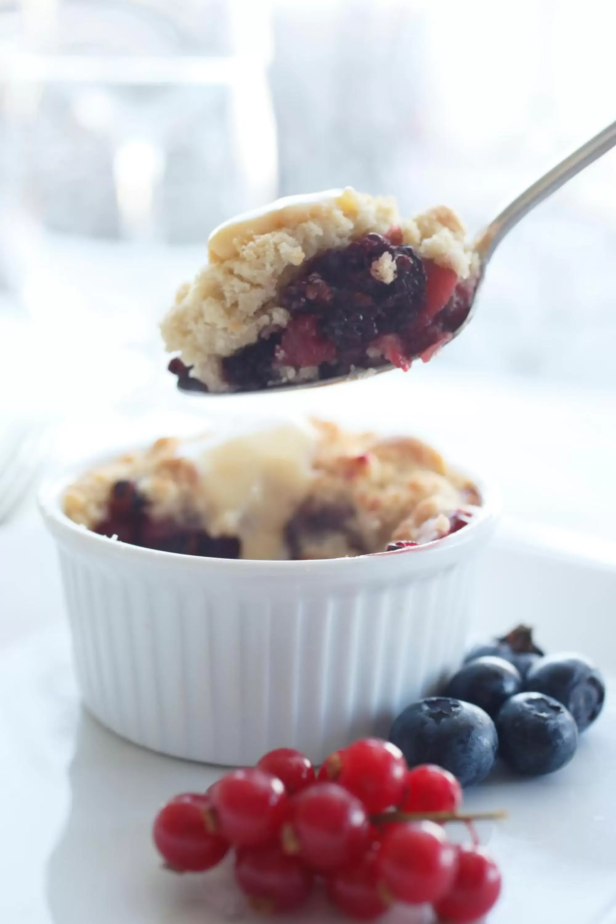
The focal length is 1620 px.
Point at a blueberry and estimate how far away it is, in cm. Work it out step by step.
Pixel: (447, 737)
Edge pixels: (395, 719), (495, 754)
Size in pixels = √((495 − 395)² + (754 − 719)²) = 106 px
Physical size ≈ 1.8 cm
Distance from the camera = focal length × physical size ÷ size in pixels = 1620 × 1.8 ÷ 106 = 27.5 cm
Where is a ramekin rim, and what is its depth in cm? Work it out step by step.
Pixel: (241, 564)
Edge pixels: (45, 519), (492, 519)
Size in pixels = 492 − 45 = 447 px
Physical size ≈ 8.4 cm
Distance from the camera = focal length × physical size ÷ size in pixels = 1620 × 8.4 ÷ 447 = 30.4 cm
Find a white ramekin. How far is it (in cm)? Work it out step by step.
Pixel: (261, 639)
Edge pixels: (73, 643), (464, 632)
Size in pixels = √((464 − 73)² + (643 − 632)²) = 391 px
Physical size ≈ 7.2 cm
Distance from the camera = focal length × physical size ÷ size in pixels = 1620 × 7.2 ÷ 391 = 29.8 cm
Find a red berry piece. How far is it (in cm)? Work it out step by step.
Pixel: (326, 827)
Edge pixels: (304, 789), (348, 865)
Size in pixels = √((348 − 304)² + (865 − 789)²) = 88 px
Physical size ≈ 1.3 cm
Distance from the camera = focal length × physical size ÷ size in pixels = 1620 × 1.3 ÷ 88 = 23.9 cm
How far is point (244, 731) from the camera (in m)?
0.297
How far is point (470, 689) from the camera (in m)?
0.302
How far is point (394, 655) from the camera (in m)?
0.302
